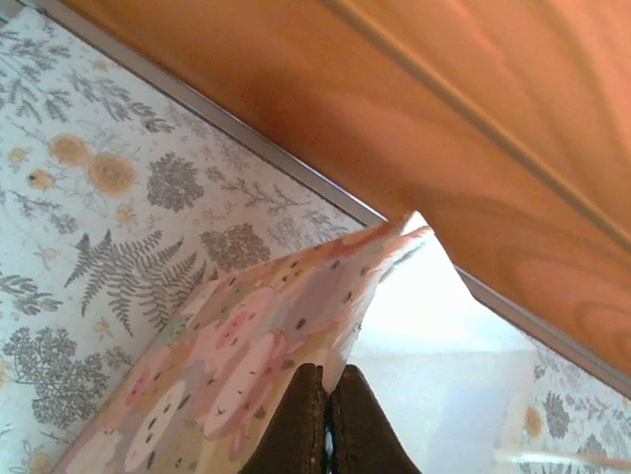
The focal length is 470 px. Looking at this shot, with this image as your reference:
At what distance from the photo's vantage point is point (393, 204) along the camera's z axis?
23.85 inches

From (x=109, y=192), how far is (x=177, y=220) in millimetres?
65

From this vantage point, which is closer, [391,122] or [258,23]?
[258,23]

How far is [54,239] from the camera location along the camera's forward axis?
38.6 cm

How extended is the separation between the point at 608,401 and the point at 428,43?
66.0cm

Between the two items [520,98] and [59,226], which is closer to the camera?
[59,226]

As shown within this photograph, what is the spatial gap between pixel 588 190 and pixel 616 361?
1.458 ft

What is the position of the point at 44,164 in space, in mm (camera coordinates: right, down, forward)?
(-234, -63, 400)

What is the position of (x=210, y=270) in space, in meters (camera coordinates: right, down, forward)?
(-0.102, 0.032, 0.453)

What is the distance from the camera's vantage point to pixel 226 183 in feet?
1.610

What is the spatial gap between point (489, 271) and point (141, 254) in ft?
1.585

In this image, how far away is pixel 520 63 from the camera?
0.400 metres

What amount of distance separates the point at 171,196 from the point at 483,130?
0.321 meters

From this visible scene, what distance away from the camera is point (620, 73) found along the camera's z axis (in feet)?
1.251

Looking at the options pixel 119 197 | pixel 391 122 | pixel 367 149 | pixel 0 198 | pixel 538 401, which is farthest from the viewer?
pixel 538 401

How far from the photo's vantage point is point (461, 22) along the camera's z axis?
15.08 inches

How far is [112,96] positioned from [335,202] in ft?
0.904

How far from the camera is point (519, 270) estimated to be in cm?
65.3

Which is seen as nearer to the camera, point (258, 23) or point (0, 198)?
point (0, 198)

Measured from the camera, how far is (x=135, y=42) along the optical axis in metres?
0.496

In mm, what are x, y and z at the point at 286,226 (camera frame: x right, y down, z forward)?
(-32, -12, 516)

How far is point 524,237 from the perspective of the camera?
592mm

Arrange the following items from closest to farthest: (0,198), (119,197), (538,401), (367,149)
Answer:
(0,198) → (119,197) → (367,149) → (538,401)
